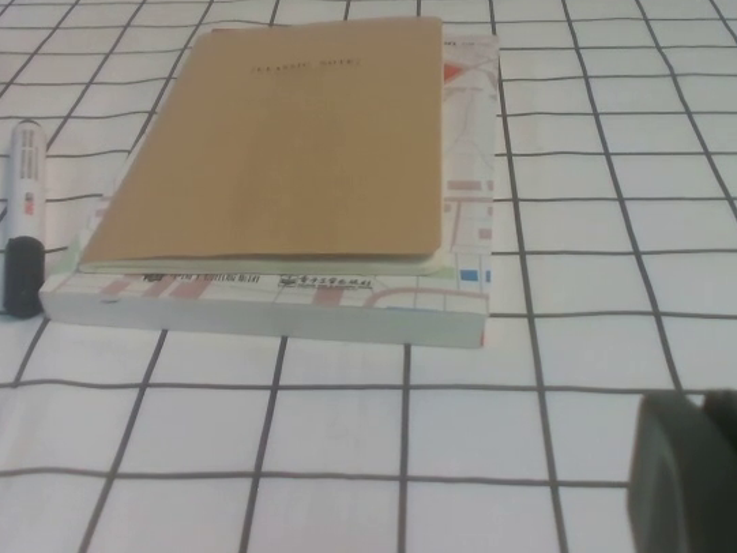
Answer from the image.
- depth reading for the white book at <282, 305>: 314 mm.
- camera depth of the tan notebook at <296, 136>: 386 mm.
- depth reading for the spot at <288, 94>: 417 mm.
